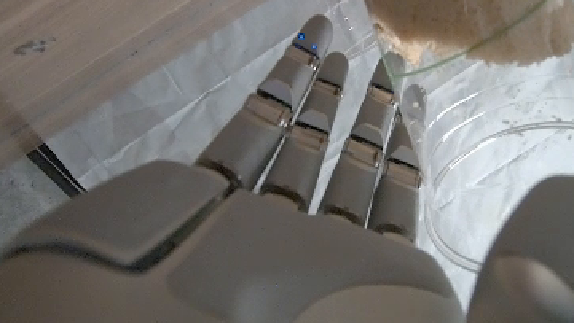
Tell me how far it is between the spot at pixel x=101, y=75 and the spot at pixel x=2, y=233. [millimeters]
roughly 462 mm

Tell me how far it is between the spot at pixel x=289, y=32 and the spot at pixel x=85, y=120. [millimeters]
roughly 428 mm

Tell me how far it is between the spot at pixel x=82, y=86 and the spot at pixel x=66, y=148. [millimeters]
roughly 374 mm

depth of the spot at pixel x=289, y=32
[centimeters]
roughly 70.1 cm

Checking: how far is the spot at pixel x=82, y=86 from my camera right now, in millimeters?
roughly 487 mm

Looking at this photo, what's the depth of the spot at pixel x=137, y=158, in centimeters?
roughly 80.9 cm

